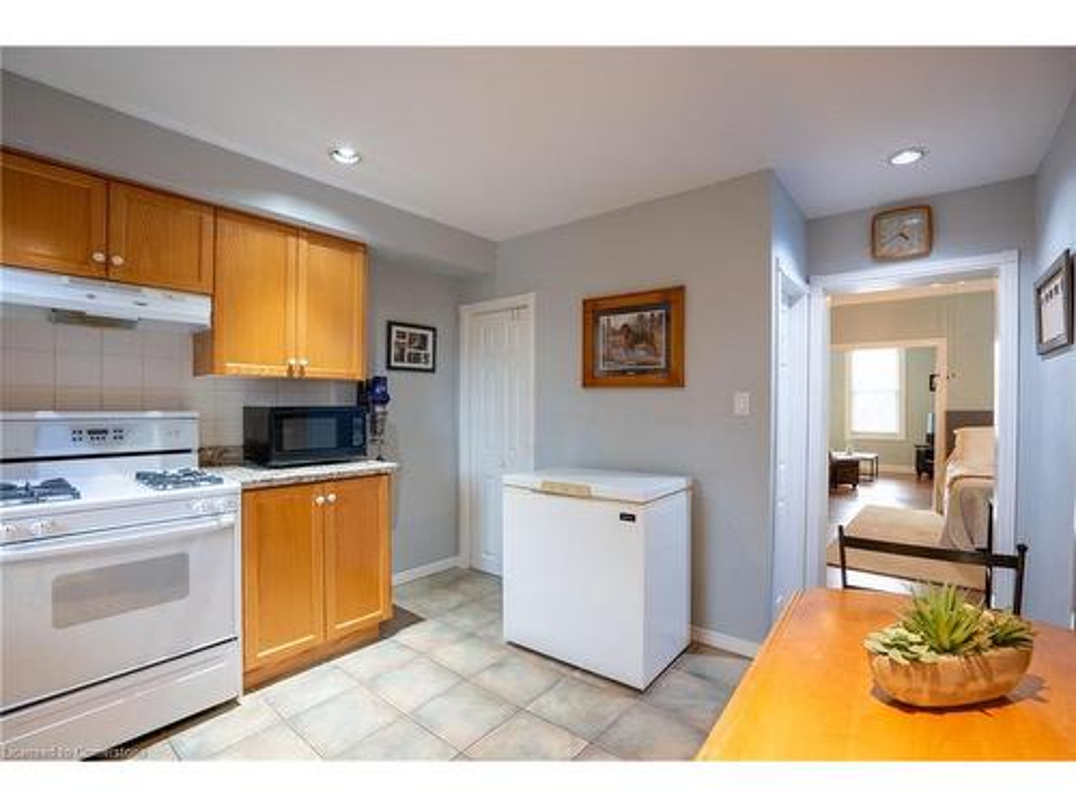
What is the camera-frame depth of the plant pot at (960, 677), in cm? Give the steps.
Opposite edges: (872, 681), (1026, 675)
Real span across the line of sight ~ 25.9 cm
Apparent span = sqrt((1026 - 872)**2 + (681 - 675)**2) = 154 px
Focal length ~ 490 px
Depth = focal length * real span / apparent span = 490 * 25.9 / 154 = 82.4 cm
